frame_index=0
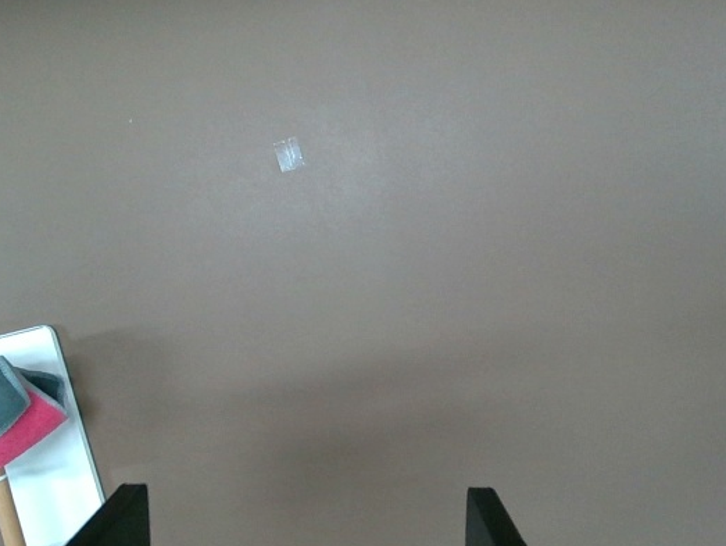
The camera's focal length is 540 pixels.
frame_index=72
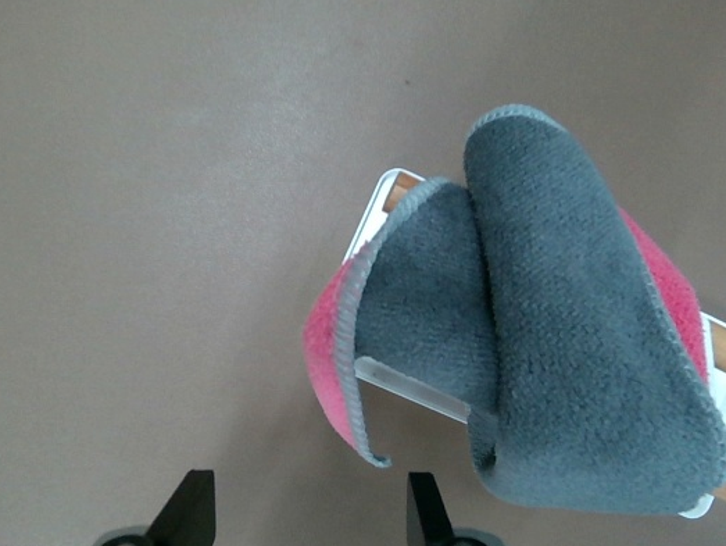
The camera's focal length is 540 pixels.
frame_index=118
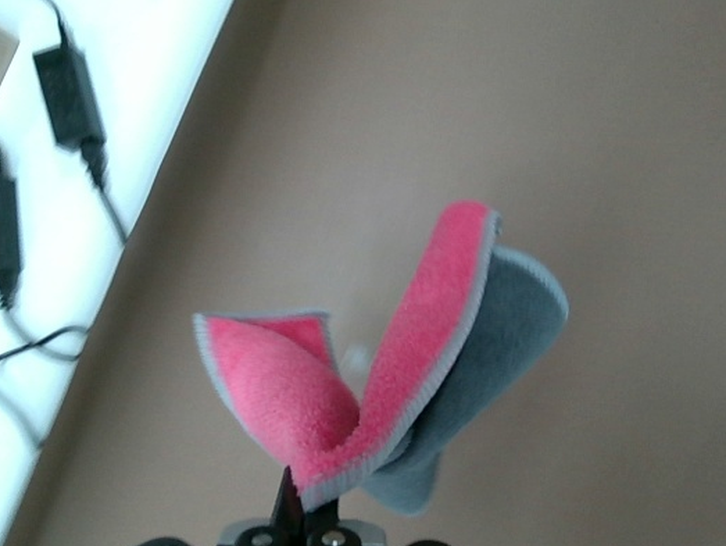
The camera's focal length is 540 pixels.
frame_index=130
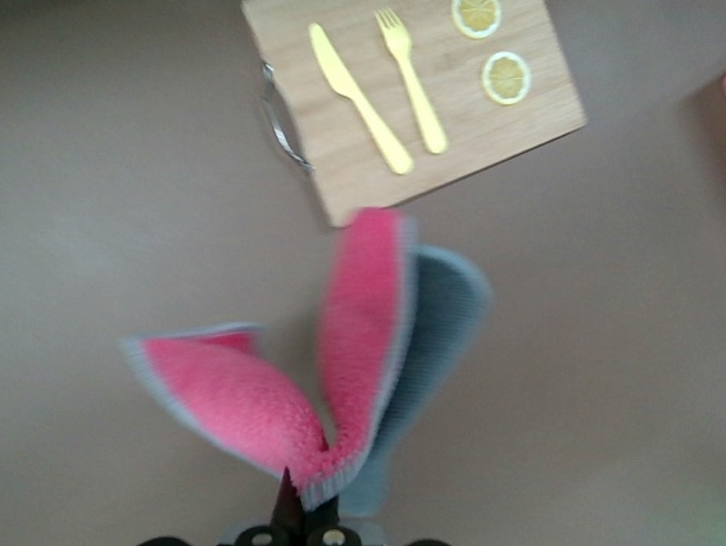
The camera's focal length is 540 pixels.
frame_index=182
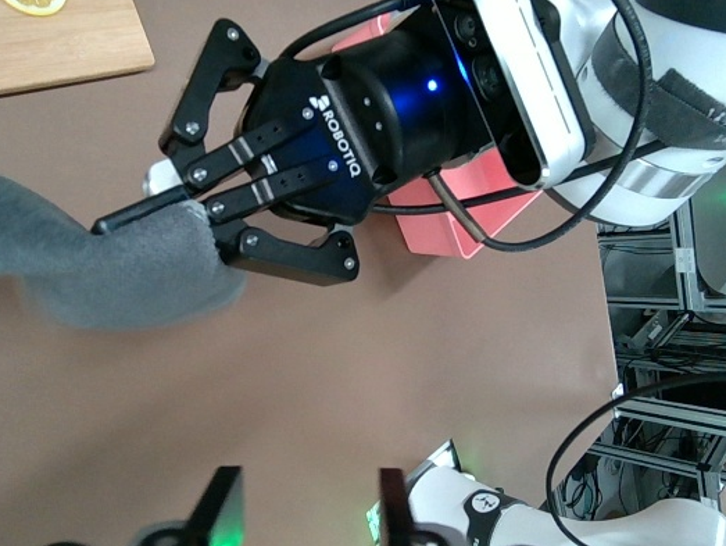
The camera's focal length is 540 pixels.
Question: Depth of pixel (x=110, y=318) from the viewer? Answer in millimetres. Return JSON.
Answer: {"result_mm": 213}

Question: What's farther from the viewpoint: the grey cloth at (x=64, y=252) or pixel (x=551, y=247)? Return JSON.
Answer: {"result": "pixel (x=551, y=247)"}

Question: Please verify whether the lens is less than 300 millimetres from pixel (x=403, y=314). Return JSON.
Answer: {"result": false}

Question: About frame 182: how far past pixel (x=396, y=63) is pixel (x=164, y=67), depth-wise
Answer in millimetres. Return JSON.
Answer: {"result_mm": 321}

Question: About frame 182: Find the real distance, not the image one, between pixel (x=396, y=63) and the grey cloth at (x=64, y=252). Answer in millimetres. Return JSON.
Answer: {"result_mm": 151}

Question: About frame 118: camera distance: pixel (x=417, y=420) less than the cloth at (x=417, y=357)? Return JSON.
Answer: {"result": false}

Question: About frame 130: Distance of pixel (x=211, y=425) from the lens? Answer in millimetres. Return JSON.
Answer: {"result_mm": 166}

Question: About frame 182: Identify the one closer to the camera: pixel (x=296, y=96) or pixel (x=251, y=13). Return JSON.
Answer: {"result": "pixel (x=296, y=96)"}

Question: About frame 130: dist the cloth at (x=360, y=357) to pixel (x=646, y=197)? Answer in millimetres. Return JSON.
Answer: {"result_mm": 635}

